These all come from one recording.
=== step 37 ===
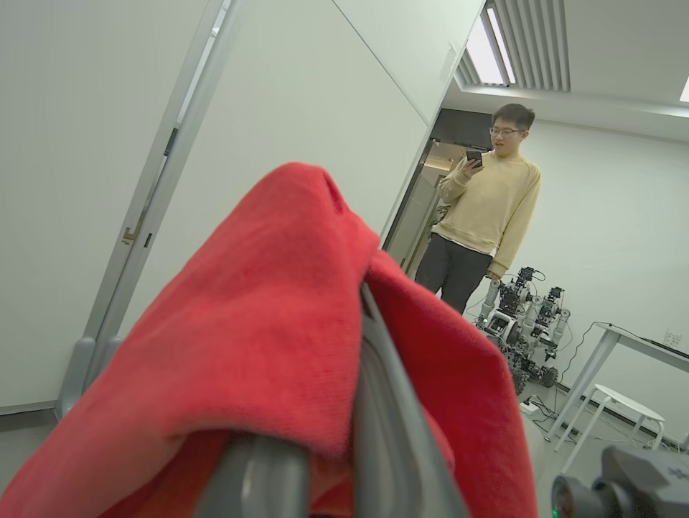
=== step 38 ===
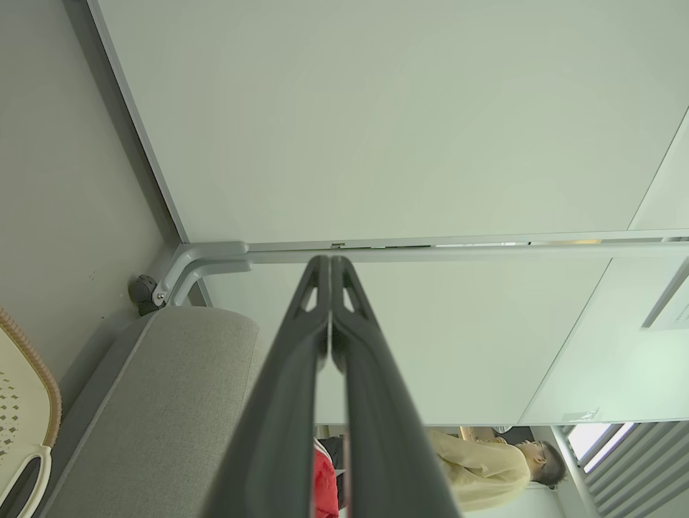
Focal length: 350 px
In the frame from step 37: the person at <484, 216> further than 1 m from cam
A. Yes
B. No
A
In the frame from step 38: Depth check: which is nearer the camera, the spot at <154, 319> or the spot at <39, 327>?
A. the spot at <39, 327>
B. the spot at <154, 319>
A
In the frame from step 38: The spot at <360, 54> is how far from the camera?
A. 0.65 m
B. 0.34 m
A
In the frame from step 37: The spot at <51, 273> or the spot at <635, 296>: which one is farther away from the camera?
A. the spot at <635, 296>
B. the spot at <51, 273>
A
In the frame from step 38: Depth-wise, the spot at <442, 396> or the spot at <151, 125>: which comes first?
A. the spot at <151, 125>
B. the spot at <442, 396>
A
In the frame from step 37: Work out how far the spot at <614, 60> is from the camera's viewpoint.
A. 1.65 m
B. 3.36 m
B
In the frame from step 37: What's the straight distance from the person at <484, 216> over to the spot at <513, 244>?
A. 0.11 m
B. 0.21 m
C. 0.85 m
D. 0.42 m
B
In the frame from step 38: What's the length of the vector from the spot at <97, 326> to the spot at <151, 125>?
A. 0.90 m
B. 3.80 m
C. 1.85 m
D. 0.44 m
D
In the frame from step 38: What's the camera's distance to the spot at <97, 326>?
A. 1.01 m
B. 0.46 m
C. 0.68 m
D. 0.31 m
C
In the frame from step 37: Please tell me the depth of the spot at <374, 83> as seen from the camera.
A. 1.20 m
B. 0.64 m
A
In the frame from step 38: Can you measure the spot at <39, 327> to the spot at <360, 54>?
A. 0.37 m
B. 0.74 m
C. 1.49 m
B
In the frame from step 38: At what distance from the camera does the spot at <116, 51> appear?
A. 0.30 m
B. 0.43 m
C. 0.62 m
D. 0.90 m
C
